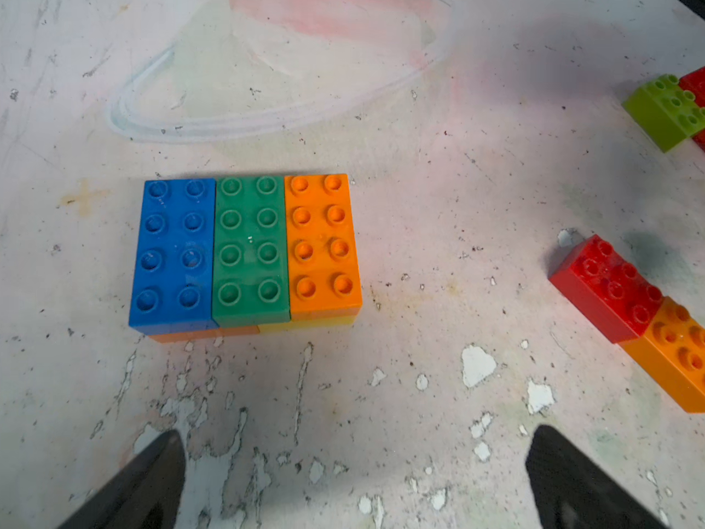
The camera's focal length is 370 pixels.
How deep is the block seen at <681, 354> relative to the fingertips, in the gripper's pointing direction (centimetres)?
7.8 centimetres
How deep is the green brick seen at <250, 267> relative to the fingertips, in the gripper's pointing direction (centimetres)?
7.4 centimetres
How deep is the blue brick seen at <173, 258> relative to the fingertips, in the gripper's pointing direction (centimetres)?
7.4 centimetres
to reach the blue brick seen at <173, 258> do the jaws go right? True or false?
false
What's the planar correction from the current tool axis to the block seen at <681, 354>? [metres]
right: 0.167 metres, down: 0.054 metres
